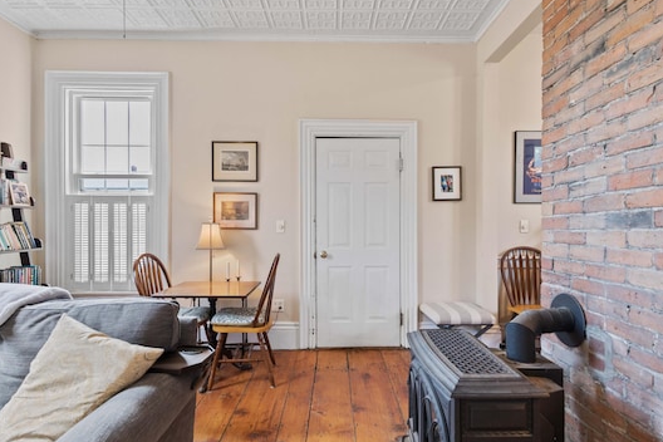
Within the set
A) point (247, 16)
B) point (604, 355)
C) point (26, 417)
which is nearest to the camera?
point (26, 417)

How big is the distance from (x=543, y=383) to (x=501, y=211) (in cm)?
248

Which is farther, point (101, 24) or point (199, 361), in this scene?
point (101, 24)

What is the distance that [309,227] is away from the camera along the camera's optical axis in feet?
12.2

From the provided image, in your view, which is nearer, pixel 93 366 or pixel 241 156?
pixel 93 366

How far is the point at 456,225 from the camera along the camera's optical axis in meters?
3.81

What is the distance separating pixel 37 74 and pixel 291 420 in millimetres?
3713

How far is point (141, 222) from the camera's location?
12.3ft

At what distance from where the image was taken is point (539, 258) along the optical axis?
3.70m

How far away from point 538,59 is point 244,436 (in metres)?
3.96

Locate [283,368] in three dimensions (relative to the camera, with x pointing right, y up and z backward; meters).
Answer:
(-0.39, -1.20, -3.27)

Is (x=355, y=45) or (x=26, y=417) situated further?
(x=355, y=45)

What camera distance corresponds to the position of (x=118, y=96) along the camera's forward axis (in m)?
3.74

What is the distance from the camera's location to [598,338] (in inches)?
62.6

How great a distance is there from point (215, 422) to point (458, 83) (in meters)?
3.41

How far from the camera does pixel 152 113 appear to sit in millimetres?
3722

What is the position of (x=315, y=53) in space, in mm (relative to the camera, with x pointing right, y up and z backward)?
(-144, 1535, -3758)

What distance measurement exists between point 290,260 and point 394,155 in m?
1.37

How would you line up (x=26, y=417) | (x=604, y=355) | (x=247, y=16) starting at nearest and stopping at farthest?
(x=26, y=417), (x=604, y=355), (x=247, y=16)

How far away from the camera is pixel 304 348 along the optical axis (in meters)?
3.72

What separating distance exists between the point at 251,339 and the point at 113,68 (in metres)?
2.76

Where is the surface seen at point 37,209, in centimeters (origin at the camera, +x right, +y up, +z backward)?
(-268, 11, -369)

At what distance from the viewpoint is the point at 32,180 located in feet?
12.1
